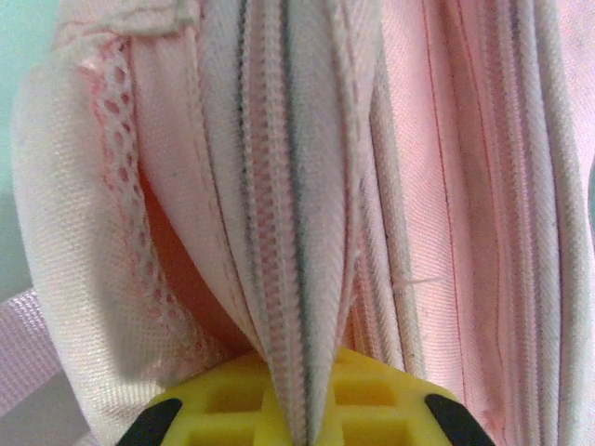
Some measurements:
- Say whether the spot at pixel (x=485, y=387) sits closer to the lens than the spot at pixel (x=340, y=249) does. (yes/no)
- No
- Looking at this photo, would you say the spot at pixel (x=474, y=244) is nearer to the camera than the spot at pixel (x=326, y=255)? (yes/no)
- No
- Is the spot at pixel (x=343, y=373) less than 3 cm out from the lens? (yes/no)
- No
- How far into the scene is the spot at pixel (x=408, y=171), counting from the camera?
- About 8.6 cm
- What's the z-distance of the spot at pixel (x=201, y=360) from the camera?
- About 7.5 cm
